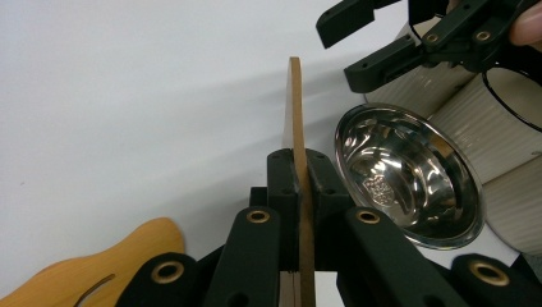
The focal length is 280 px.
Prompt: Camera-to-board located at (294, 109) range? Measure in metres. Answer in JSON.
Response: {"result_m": 0.113}

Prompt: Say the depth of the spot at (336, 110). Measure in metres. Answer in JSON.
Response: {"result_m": 0.311}

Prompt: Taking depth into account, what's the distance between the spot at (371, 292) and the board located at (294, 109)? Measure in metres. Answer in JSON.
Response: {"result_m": 0.074}

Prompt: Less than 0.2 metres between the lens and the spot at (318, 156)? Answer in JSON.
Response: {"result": true}

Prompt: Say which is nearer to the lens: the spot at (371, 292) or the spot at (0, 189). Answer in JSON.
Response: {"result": "spot at (371, 292)"}

